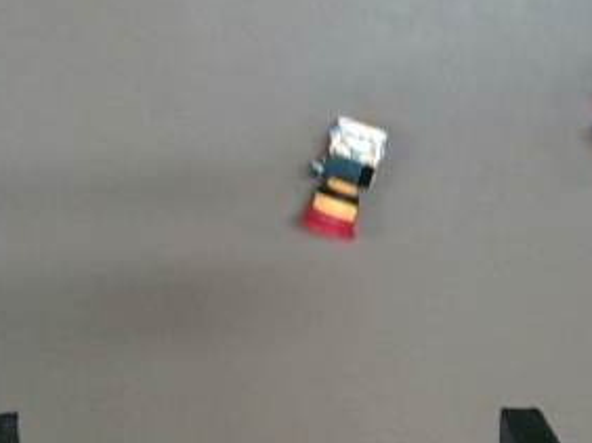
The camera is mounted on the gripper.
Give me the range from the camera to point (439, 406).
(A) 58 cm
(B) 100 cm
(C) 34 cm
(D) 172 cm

A

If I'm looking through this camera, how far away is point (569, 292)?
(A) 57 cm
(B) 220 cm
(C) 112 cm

A

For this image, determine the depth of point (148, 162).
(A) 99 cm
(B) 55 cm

B

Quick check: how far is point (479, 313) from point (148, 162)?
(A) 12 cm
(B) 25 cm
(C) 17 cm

B

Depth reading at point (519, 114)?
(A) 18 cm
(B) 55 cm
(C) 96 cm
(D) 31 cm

B

